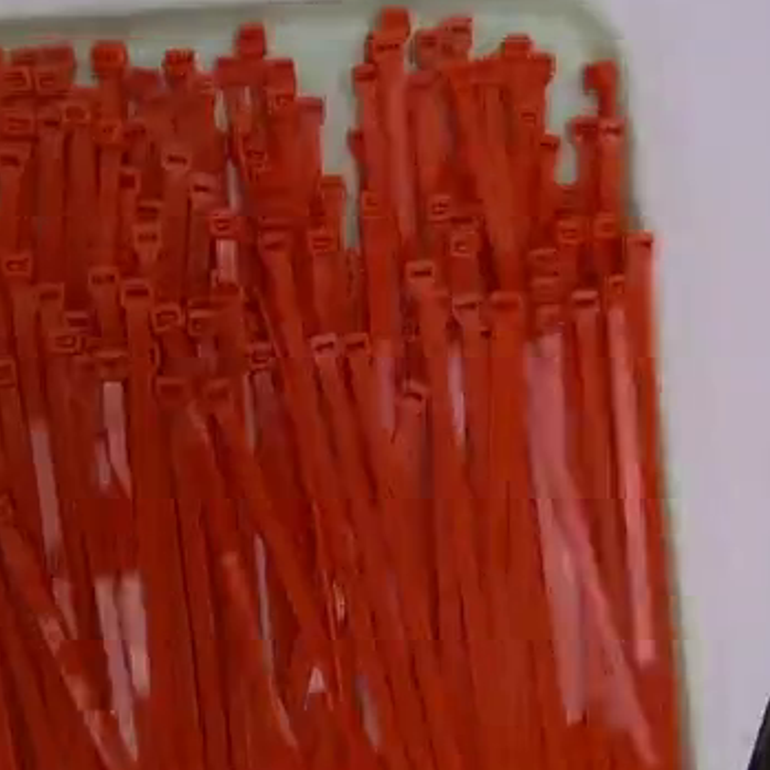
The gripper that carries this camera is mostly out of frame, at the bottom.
1. How far ahead of the fingertips is the pale tray at (528, 12), measured along the gripper's pointing direction?
A: 0.129 m
B: 0.227 m
B
2. Need the left-right offset of the pale tray at (528, 12) wrt the fingertips.
A: left 0.062 m
B: right 0.062 m
B
3. Along the gripper frame's vertical axis, how far is the pale tray at (528, 12) from where the gripper points?
A: down 0.074 m
B: up 0.074 m
B
